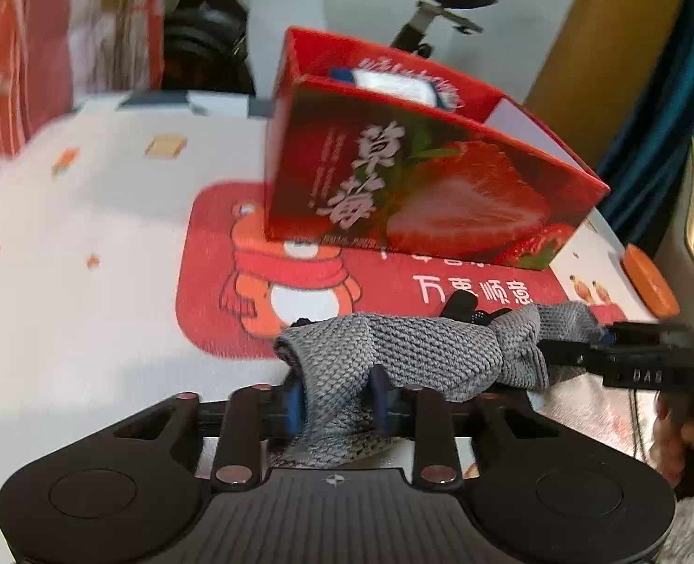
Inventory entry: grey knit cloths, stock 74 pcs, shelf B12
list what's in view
A grey knitted cloth, an open red box with strawberry pictures, a blue-and-white item inside it, a table with a cartoon-printed cover, a dark blue curtain and black grippers.
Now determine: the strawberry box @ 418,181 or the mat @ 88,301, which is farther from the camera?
The strawberry box is farther.
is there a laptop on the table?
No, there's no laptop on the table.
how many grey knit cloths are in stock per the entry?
The entry lists 74 pcs in stock.
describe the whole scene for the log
A black gripper is at the bottom of the frame, with a grey knitted cloth bunched up just beyond it on a table. Behind the cloth is an open box printed with strawberries, standing on a pale table cover with a red cartoon print. Another black gripper reaches in from the right, and a dark blue curtain hangs in the background.
